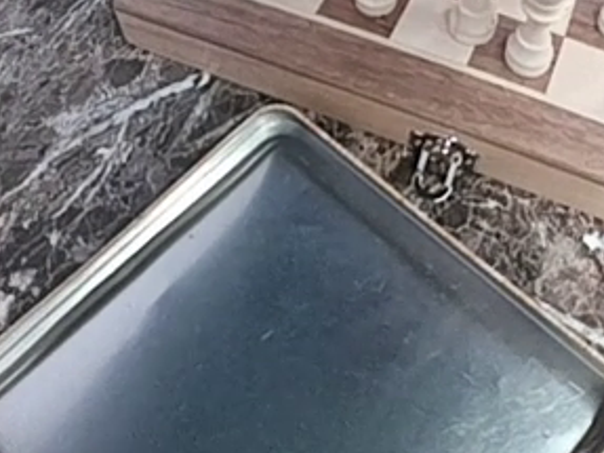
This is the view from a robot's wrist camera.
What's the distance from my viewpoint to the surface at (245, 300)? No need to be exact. About 25 cm
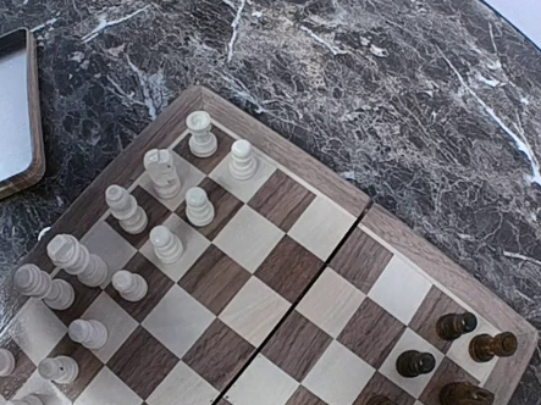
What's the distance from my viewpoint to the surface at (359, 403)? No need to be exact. About 20 cm
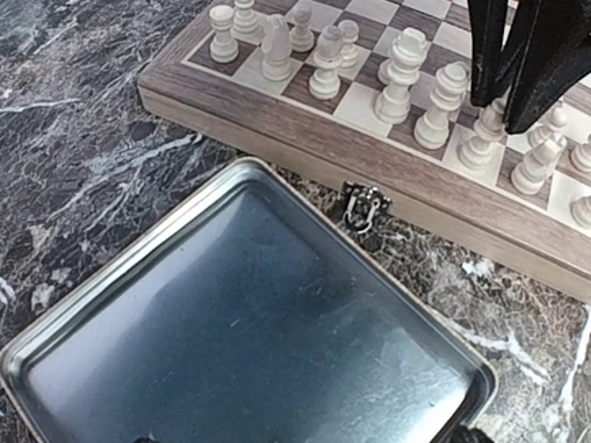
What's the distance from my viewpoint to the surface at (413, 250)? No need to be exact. About 23 cm
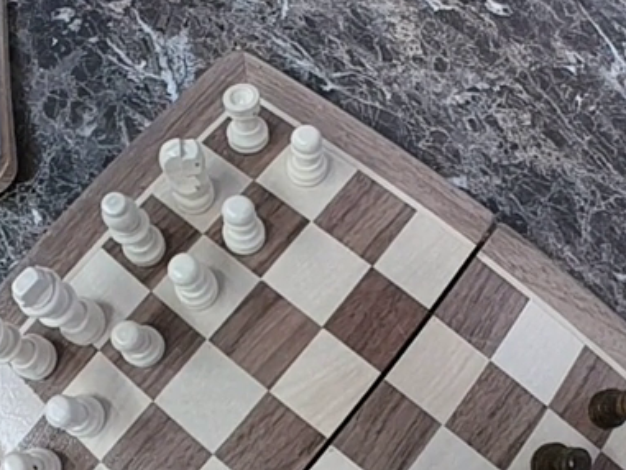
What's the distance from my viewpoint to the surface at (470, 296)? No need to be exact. About 21 cm
